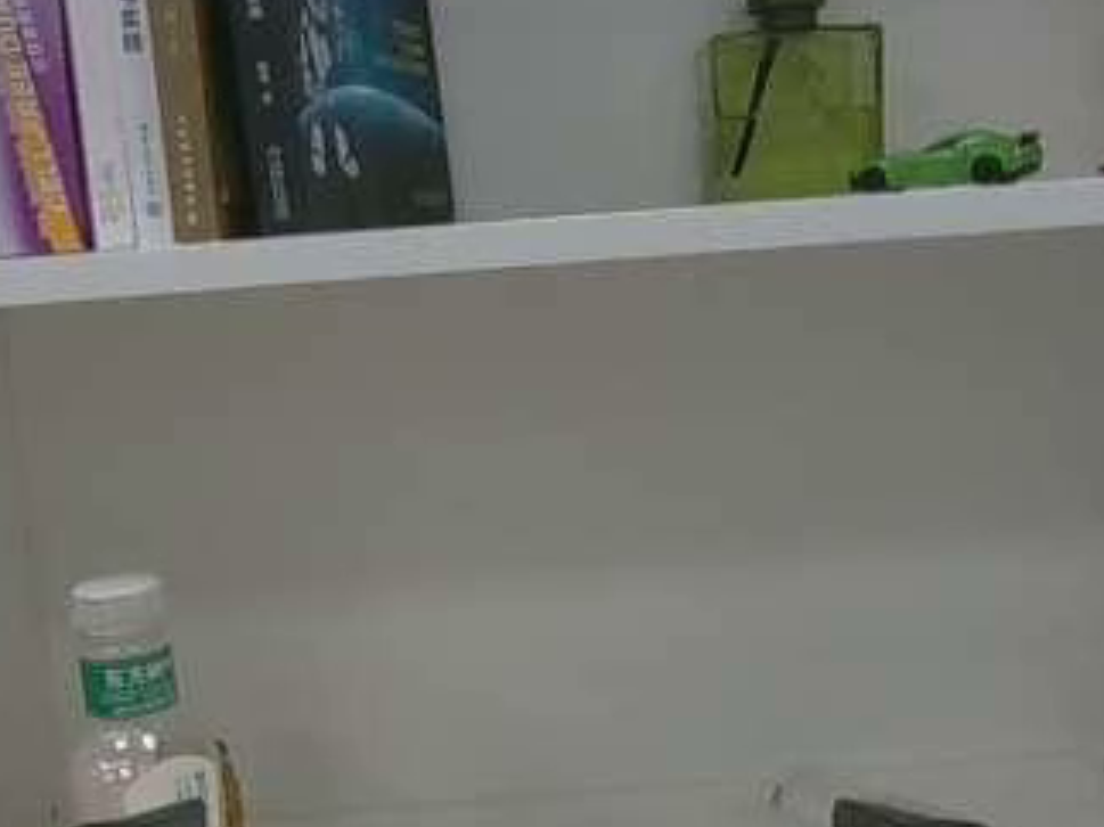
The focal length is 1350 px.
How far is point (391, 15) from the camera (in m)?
0.67
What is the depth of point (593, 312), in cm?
76.3
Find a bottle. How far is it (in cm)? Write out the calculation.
Pixel: (794, 87)
Endpoints: (709, 87), (883, 87)
Apparent size = 883 - 709 = 174 px
True size ≈ 9.0 cm
Depth = focal length * true size / apparent size = 1350 * 9.0 / 174 = 69.8 cm
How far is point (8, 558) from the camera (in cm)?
74.0
